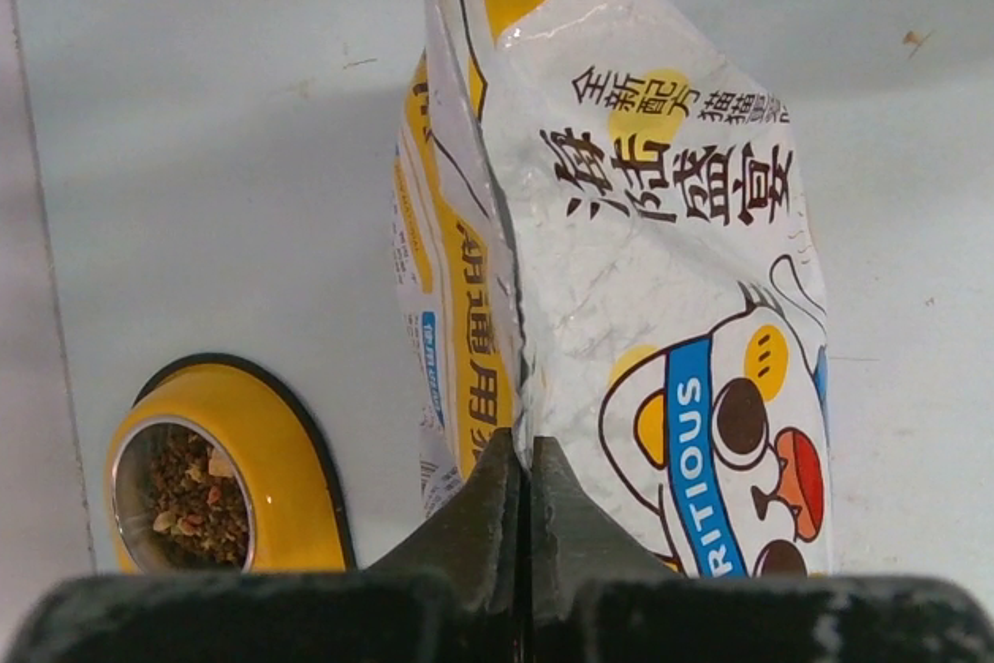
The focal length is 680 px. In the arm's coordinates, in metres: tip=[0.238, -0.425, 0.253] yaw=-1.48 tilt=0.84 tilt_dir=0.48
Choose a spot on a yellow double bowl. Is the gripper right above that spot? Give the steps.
Yellow double bowl: pixel (214, 396)
Going straight down, the gripper lands at: (701, 347)
Offset right in the picture ~ -0.327 m
Offset up in the picture ~ -0.044 m
Picture right, in the arm's axes = (cos(yaw), sin(yaw)) = (cos(-1.48), sin(-1.48)) = (0.091, -0.996)
Picture up, in the arm's axes = (-sin(yaw), cos(yaw)) = (0.996, 0.091)
Move = offset right * picture right + offset up * picture up = -0.327 * (0.091, -0.996) + (-0.044) * (0.996, 0.091) = (-0.074, 0.322) m
Goal = tip + move = (0.238, -0.425) + (-0.074, 0.322) = (0.164, -0.103) m
Distance to move = sqrt((-0.074)**2 + 0.322**2) = 0.330 m
Lined up (within 0.02 m)? 0.330 >= 0.02, so no
